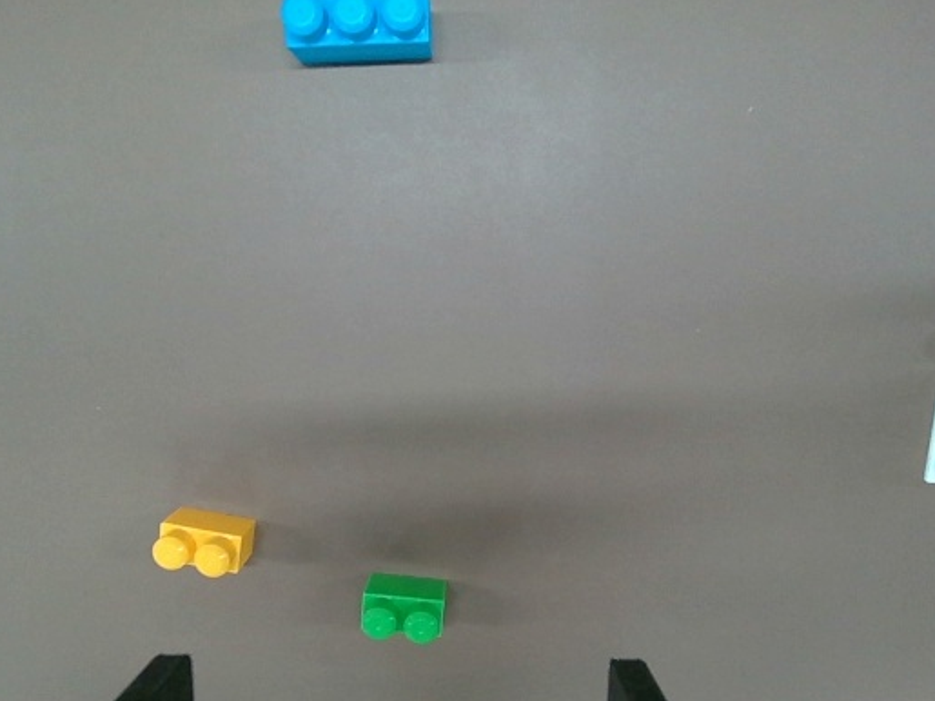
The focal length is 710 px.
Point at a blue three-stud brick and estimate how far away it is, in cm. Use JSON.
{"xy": [353, 26], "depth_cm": 44.3}
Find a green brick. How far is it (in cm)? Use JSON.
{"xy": [400, 603], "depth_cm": 53.6}
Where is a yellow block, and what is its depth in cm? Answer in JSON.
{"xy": [207, 540], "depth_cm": 52.4}
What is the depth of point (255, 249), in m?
0.522
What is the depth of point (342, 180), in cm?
51.0
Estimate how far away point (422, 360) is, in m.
0.536
